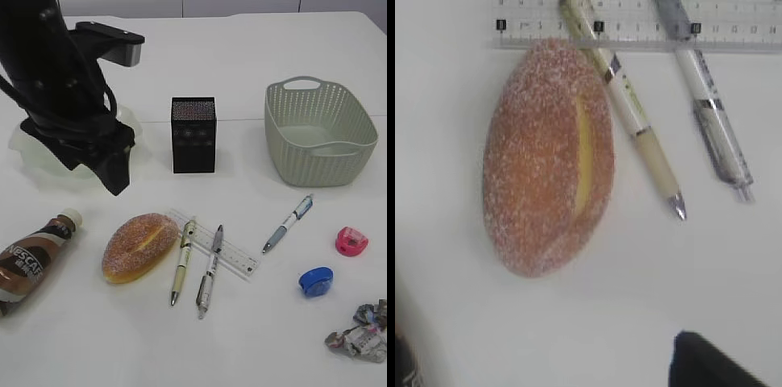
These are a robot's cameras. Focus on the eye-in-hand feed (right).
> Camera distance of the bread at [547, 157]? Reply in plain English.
The camera is separated from the bread at [547, 157] by 22.4 cm.
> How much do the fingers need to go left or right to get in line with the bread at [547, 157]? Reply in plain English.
The left/right gap between the gripper fingers and the bread at [547, 157] measures 0.6 cm to the right.
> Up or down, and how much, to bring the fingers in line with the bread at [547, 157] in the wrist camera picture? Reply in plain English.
The gripper's vertical error to the bread at [547, 157], expressed in its own frame, is 2.4 cm up.
